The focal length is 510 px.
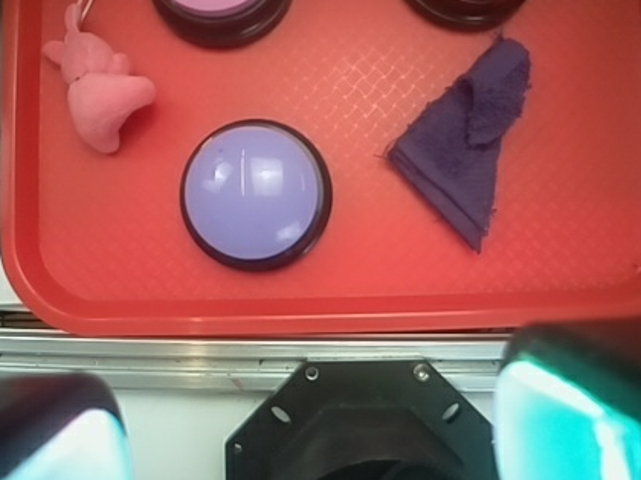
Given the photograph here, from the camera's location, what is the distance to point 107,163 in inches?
12.24

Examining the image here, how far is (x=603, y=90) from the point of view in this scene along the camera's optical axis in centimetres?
30.9

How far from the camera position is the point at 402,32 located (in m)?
0.311

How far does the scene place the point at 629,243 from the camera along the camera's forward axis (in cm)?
30.7

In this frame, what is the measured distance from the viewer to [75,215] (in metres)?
0.310

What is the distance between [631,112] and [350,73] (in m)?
0.180

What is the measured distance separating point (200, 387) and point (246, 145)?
0.483 feet

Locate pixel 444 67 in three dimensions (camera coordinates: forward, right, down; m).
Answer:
(0.310, 0.078, -0.108)

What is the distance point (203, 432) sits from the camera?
30.3cm

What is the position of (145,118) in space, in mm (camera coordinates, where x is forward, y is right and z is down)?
(311, -110, -76)

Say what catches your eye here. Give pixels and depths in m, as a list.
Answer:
- plush [98, 96]: 0.281 m

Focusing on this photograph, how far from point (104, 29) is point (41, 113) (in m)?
0.067

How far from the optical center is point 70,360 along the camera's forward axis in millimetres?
306

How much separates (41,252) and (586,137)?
350 mm

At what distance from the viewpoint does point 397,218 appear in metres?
0.310
